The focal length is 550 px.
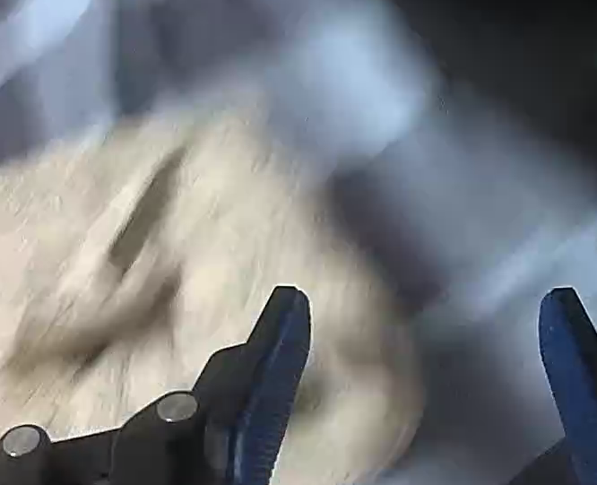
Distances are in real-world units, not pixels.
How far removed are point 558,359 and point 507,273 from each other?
10.9 centimetres

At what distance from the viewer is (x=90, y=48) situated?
0.270m

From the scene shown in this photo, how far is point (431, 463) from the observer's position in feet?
0.603

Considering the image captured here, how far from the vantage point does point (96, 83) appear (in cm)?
26.4

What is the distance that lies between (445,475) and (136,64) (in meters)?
0.232

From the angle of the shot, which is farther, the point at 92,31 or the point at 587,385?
the point at 92,31

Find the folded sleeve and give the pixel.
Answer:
(136,268)

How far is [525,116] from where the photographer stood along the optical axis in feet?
0.708

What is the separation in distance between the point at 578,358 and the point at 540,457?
0.385 feet

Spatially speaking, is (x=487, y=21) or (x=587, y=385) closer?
(x=587, y=385)

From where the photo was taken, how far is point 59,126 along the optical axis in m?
0.254

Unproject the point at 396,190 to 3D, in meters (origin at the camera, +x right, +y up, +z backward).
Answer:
(0.039, 0.021, -0.216)

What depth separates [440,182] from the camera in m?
0.214

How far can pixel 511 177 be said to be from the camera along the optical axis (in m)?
0.209

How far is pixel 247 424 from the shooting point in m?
0.082

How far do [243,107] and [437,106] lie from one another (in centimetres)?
8.7

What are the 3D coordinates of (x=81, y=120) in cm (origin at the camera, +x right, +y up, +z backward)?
(-11.1, 5.6, -25.7)
